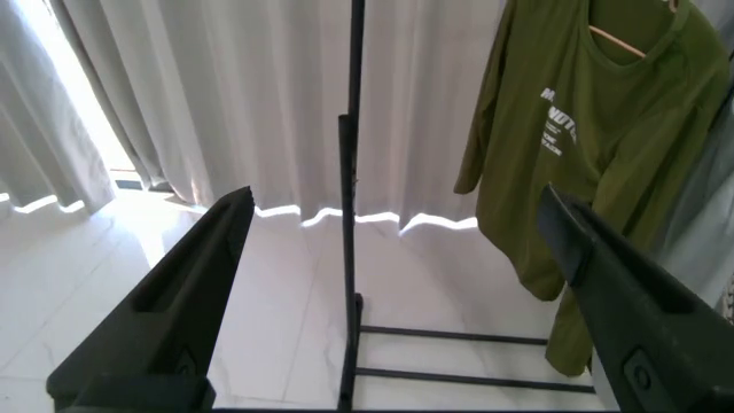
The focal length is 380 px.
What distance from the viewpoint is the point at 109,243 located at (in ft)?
4.751

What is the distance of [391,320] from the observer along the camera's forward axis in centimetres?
122.6

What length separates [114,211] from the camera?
159.4cm

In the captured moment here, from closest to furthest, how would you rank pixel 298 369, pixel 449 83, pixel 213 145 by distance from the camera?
pixel 298 369 → pixel 449 83 → pixel 213 145

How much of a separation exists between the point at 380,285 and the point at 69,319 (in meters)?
1.016

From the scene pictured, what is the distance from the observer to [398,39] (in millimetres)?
1205

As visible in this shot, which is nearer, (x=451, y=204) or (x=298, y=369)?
(x=298, y=369)

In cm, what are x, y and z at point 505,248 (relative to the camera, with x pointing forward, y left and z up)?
(84.8, -32.1, -9.0)

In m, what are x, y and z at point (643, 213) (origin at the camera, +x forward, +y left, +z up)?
(0.569, -0.431, -0.008)

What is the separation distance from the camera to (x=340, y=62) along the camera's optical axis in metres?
1.265

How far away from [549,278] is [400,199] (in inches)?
31.84

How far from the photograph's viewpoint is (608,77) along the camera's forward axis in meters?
0.556

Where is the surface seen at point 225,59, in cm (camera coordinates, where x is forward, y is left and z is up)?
(126.8, 47.6, 51.4)

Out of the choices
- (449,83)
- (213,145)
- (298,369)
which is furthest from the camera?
(213,145)

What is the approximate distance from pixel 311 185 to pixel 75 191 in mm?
992

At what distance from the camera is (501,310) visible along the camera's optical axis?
125.7 centimetres

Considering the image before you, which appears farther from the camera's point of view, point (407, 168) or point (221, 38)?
point (407, 168)

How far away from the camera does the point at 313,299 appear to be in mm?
1291

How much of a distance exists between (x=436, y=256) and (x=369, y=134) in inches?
21.15

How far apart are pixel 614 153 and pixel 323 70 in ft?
3.186

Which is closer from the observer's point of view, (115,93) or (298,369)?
(298,369)

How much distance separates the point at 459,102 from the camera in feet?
4.266

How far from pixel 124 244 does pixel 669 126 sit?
5.489 feet
